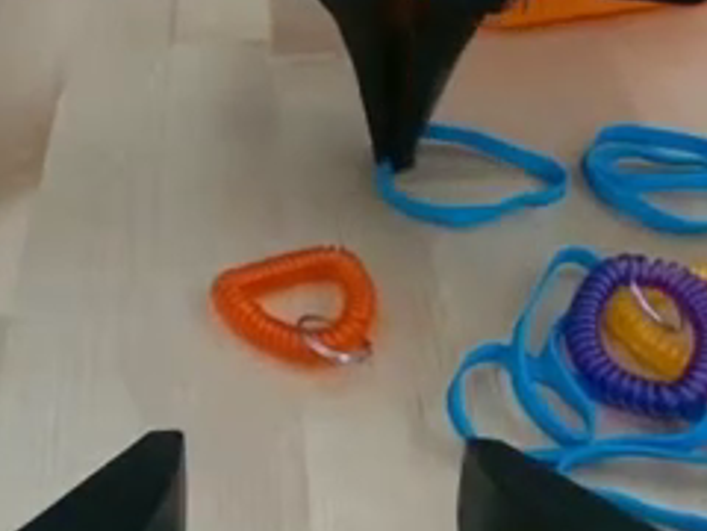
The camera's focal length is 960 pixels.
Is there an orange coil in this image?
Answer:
yep
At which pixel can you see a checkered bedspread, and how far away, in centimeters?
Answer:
not in frame
